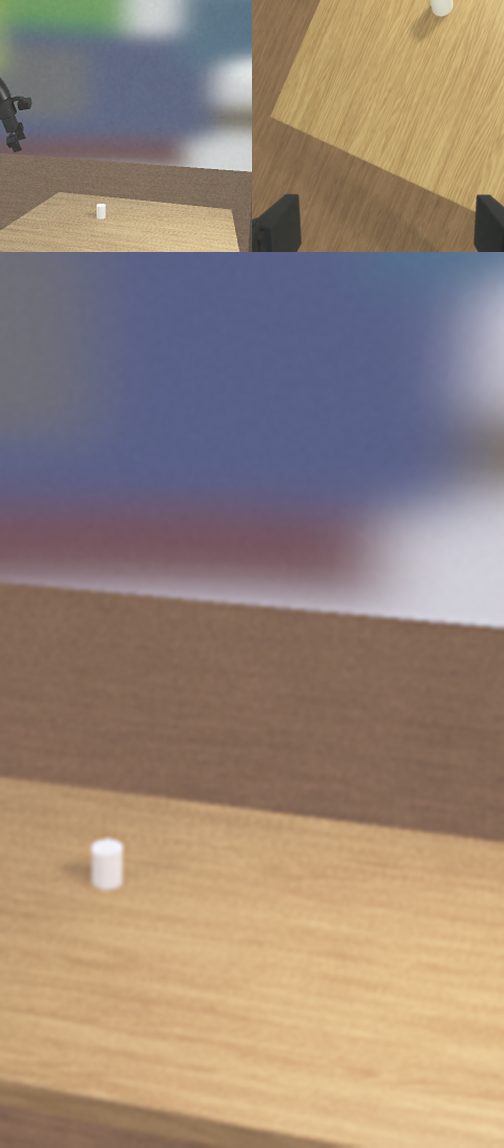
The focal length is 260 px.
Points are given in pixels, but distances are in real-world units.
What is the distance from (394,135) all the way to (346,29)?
7.90 inches

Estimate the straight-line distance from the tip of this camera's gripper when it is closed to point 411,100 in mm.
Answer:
282

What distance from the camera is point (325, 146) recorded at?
1.34m

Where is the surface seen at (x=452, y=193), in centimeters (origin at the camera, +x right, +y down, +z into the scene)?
(10.1, 9.1, 35.0)

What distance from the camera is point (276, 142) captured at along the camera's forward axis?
1441mm

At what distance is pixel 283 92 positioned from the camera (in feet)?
1.52

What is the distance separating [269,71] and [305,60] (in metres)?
1.20

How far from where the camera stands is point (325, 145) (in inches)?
52.87

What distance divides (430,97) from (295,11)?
1.42 meters

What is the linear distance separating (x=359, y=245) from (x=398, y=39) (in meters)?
1.06

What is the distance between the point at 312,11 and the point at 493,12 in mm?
1340

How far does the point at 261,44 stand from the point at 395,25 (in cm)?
140.9

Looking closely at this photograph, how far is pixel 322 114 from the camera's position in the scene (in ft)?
1.42

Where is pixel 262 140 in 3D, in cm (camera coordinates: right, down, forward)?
(-63.7, 8.0, 147.2)

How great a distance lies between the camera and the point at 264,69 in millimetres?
1544

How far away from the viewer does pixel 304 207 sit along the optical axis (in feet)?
4.36

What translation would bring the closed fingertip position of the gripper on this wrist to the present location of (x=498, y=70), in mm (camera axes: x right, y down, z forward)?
(162, -120, 232)

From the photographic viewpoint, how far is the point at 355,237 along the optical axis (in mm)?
1222

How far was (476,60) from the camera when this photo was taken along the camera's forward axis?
0.37 m

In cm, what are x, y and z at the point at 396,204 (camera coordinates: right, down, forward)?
(8.3, 35.6, 118.5)
